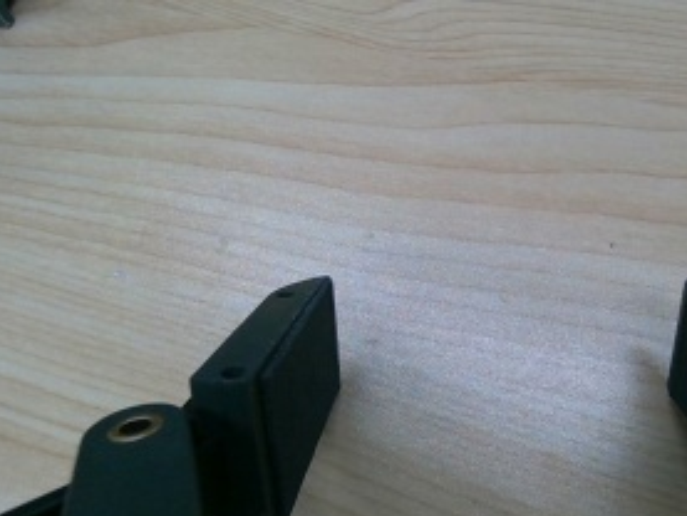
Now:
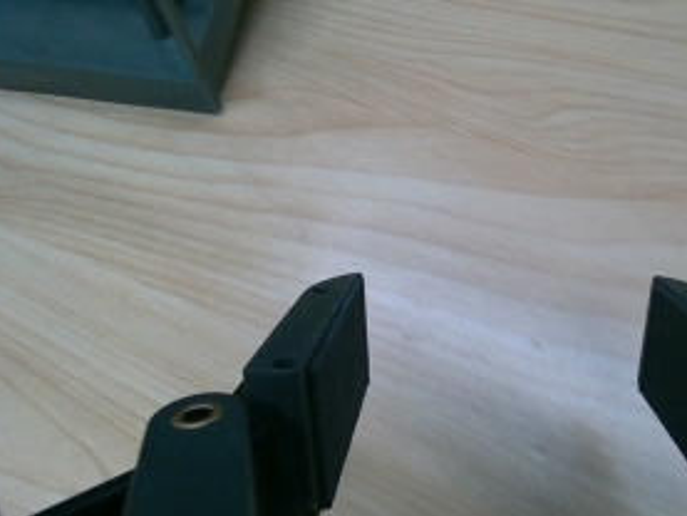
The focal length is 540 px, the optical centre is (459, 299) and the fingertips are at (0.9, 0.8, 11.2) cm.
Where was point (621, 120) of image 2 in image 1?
[467, 8]
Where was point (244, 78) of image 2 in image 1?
out of view
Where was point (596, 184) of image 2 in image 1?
[440, 71]
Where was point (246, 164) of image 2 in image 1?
[40, 77]
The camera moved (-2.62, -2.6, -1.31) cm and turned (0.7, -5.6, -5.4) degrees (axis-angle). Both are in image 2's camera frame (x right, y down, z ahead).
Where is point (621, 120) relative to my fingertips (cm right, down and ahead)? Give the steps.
Same point in image 1: (467, 8)
Lens distortion: small
Without the rotation = (467, 8) rotated by (-0.7, 5.6, 5.4) degrees = (547, 18)
Parallax in y = 18 - 120 = -102 px
Pixels from centre = 18 - 299 = -281 px
Depth = (focal length * move down - pixels from centre * move ahead) / parallax = (540 * (-2.6) - (-281) * (-1.31)) / (-102) = (-1404 - 368.11) / (-102) = -1772.11 / (-102) = 17.4 cm
Right of the camera = (x - centre x) * depth / focal length = (621 - 459) * 17.4 / 540 = 5.2 cm
Down from the camera = (y - centre y) * depth / focal length = (120 - 299) * 17.4 / 540 = -5.8 cm
From the fingertips = (right, down, depth) - fingertips = (5.2, -5.8, 17.4) - (0.9, 0.8, 11.2) = (4.3, -6.6, 6.2) cm
Between the fingers? no
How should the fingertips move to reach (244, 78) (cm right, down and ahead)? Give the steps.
Same point in image 1: out of view, so can't triangulate
Estimated depth ~ 19.1 cm
Right of the camera = (x - centre x) * depth / focal length = (244 - 459) * 19.1 / 540 = -7.6 cm
Down from the camera = (y - centre y) * depth / focal length = (78 - 299) * 19.1 / 540 = -7.8 cm
From the fingertips = (right, down, depth) - fingertips = (-7.6, -7.8, 19.1) - (0.9, 0.8, 11.2) = (-8.5, -8.6, 7.9) cm
Between the fingers? no
